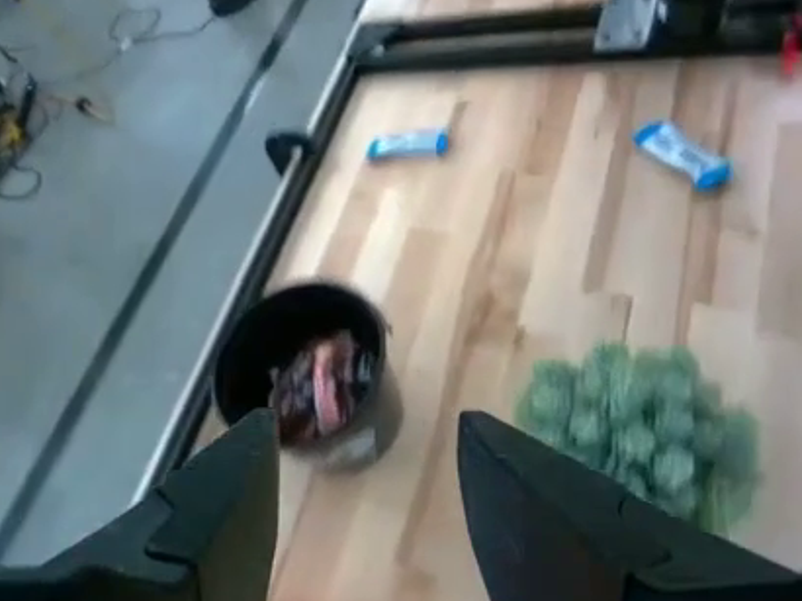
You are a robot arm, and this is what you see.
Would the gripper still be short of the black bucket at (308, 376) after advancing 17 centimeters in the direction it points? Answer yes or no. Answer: yes
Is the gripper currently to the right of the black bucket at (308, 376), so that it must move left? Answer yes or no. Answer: yes
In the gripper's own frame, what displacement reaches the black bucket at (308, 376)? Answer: left 1.6 centimeters, then down 16.8 centimeters, then forward 39.6 centimeters
